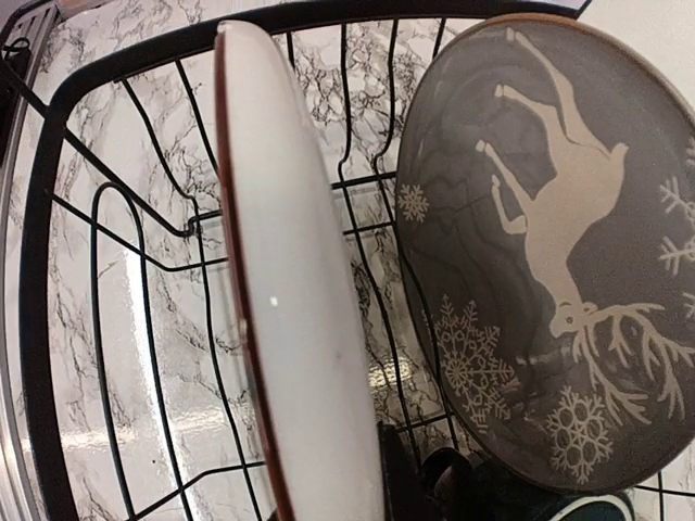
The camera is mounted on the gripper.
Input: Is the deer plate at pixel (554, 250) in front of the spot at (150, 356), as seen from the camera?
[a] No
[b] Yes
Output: [b]
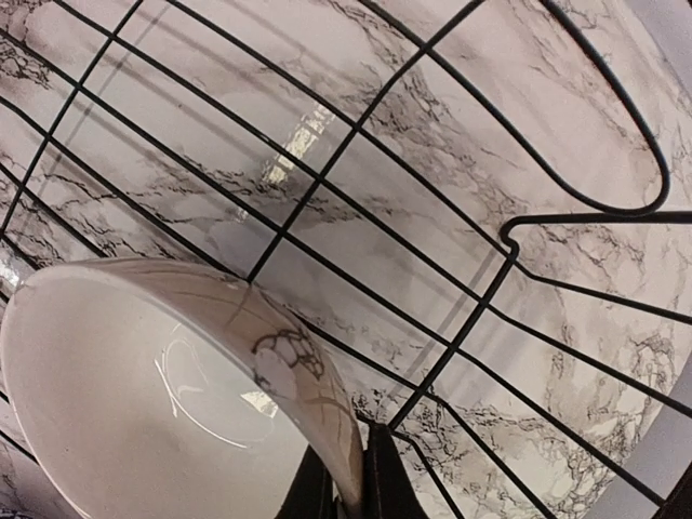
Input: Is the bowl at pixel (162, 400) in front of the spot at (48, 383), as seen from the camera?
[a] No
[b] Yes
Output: [a]
